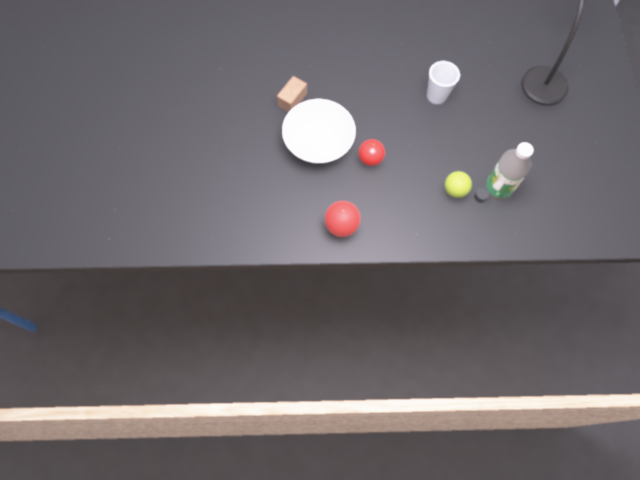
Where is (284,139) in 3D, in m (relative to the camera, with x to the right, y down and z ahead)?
(-0.082, -0.232, 1.312)

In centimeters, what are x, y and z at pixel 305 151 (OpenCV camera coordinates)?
(-3.5, -21.1, 135.6)

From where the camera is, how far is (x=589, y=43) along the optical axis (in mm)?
1492

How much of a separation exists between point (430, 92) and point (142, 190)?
72.8 centimetres

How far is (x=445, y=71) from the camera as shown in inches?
54.23

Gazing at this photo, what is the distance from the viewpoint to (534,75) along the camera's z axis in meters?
1.43

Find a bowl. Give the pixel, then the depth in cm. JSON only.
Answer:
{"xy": [318, 131], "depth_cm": 137.8}

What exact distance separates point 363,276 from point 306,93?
0.85 m

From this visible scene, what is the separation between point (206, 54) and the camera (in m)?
1.46

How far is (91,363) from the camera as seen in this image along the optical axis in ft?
6.41

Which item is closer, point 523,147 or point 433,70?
point 523,147

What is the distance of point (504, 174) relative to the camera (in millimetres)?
1222

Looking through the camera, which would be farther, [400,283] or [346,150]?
[400,283]

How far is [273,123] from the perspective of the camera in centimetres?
138.9

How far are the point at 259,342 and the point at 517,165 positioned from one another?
1138mm

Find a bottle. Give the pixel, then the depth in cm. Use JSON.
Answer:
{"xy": [509, 172], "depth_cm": 120.6}

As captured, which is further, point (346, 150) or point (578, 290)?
point (578, 290)

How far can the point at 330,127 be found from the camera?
1380 millimetres

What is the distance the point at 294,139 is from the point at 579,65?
76.8cm
